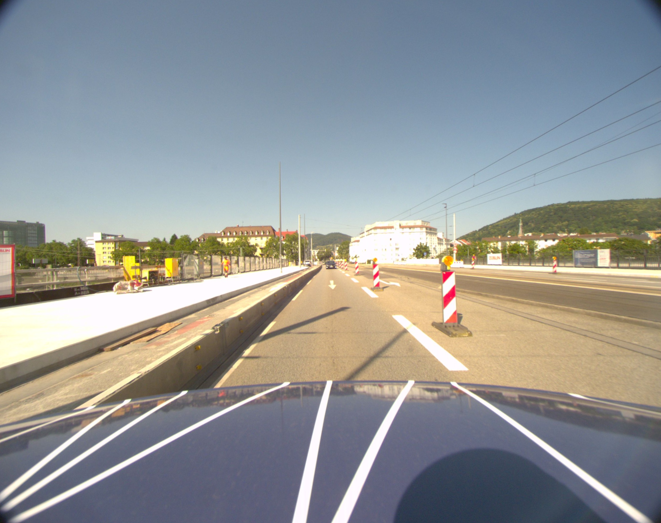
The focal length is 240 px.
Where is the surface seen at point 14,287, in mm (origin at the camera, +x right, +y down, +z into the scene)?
(-10571, 860, 8044)

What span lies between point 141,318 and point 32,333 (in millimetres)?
1894

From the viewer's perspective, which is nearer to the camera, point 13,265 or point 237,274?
point 13,265

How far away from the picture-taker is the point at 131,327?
5.73 metres

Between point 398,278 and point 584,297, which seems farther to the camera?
point 398,278

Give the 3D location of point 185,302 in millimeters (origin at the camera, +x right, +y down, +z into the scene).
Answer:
(-5293, 1494, 8814)

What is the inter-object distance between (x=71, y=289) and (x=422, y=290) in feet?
49.3

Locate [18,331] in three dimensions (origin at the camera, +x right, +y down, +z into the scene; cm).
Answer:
(-694, 155, 536)

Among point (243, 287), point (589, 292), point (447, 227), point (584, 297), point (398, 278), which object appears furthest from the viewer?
point (447, 227)

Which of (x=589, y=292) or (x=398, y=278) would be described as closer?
(x=589, y=292)

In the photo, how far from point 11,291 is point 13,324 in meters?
3.51

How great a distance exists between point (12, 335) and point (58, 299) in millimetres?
5721

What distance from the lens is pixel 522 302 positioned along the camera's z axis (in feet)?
23.5

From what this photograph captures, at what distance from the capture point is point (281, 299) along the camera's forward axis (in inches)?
337

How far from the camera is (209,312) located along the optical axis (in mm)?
8362

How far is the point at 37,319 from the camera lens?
643cm

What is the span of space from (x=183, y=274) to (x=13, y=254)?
7.92m

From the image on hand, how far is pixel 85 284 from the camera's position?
34.2 ft

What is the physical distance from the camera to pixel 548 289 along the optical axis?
31.8 feet

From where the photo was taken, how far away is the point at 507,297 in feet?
26.7

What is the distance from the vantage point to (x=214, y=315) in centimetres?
786

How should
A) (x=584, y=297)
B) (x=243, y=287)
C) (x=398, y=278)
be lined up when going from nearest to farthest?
(x=584, y=297) → (x=243, y=287) → (x=398, y=278)

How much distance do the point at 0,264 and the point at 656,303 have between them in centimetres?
1947
